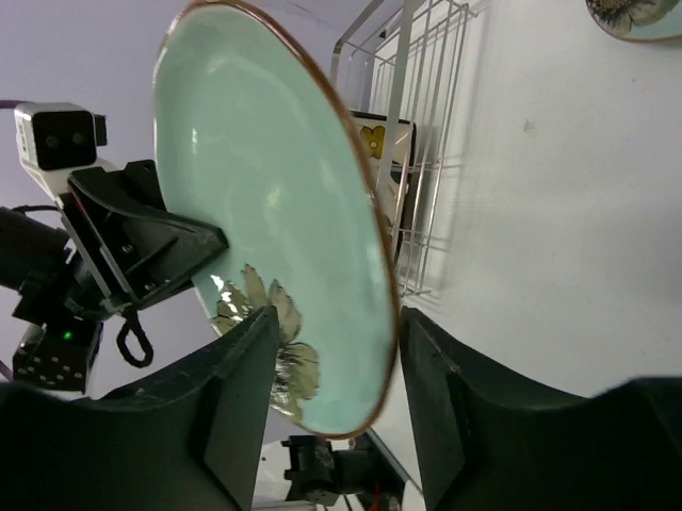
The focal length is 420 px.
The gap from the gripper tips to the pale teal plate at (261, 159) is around 3.0 inches.
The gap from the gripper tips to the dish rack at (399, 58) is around 16.2 inches.
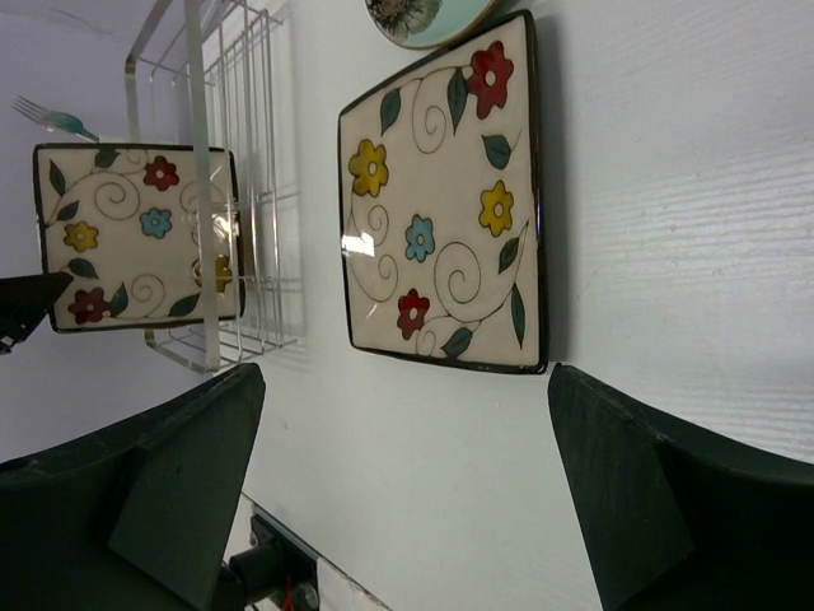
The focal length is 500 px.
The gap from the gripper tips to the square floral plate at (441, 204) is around 8.7 inches.
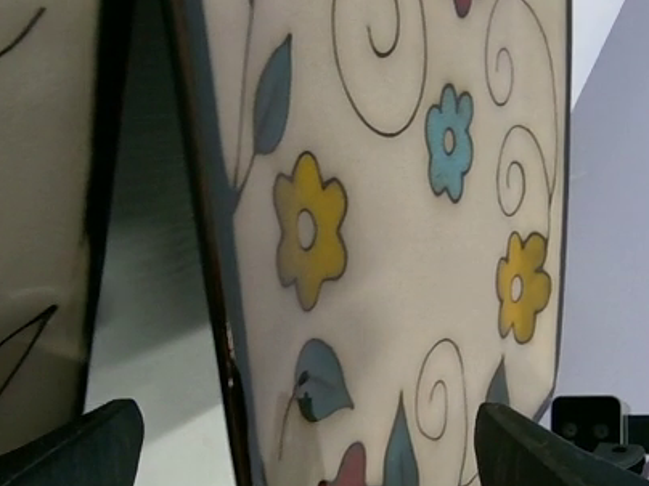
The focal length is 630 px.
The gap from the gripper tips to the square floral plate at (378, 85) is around 3.3 inches.
